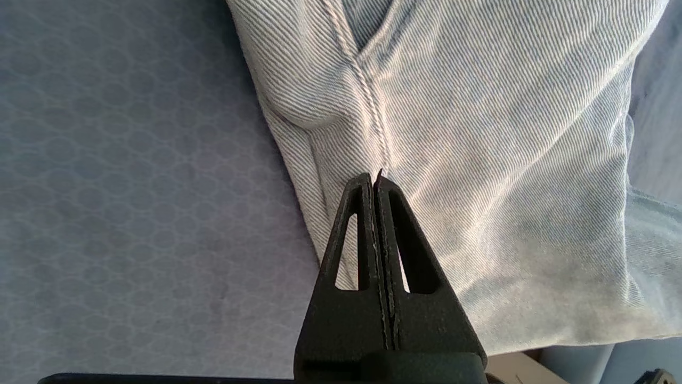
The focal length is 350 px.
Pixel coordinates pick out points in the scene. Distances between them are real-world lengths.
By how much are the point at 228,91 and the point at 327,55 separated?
3.4 centimetres

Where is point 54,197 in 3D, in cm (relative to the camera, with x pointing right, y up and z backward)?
(-8.0, -0.1, -9.7)

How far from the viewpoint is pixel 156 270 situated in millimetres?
117

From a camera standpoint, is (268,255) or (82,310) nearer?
(82,310)

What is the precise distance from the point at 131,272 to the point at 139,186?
29mm

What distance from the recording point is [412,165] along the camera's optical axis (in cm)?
15.2

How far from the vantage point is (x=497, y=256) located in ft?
0.707

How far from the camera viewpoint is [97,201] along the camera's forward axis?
0.334 feet

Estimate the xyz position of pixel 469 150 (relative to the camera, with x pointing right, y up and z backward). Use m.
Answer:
(0.060, 0.021, -0.161)

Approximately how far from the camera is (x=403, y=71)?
0.440 ft

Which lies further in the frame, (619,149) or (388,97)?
(619,149)

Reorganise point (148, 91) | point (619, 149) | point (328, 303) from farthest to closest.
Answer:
point (619, 149) > point (148, 91) > point (328, 303)

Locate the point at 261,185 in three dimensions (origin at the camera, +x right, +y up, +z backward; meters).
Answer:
(-0.029, 0.004, -0.129)

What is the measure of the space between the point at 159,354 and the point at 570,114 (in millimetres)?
207

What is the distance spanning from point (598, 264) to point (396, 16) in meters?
0.200

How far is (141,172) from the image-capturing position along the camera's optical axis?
10.6 centimetres

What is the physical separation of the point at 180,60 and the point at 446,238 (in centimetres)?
14.2

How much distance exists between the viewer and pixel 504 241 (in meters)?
0.213

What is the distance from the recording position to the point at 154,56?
9.8cm

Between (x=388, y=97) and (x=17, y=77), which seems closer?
(x=17, y=77)

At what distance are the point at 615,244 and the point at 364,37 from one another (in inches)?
7.81

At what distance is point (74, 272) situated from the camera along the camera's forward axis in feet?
0.345

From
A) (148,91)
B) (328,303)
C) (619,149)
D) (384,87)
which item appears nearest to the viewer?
(328,303)
